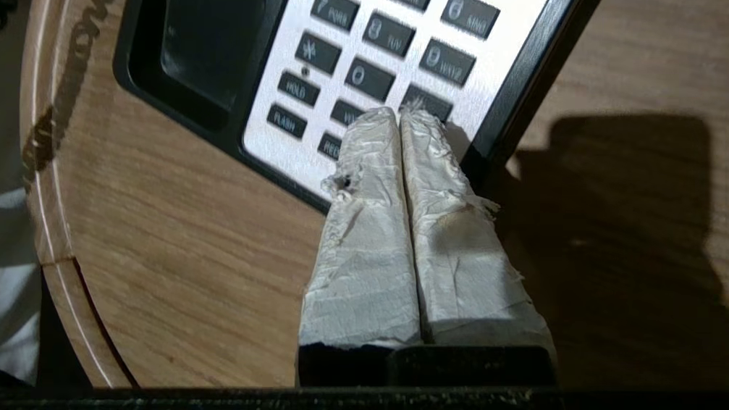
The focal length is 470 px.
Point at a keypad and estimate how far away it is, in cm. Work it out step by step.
Location: (391, 26)
Endpoints: (367, 25), (409, 43)
Apparent size = sqrt((409 - 367)**2 + (43 - 25)**2) = 46 px
Real size ~ 1.4 cm
Depth = focal length * real size / apparent size = 470 * 1.4 / 46 = 14.3 cm
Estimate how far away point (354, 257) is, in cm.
8.1
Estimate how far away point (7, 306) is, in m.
0.547
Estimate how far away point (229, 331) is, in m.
0.210
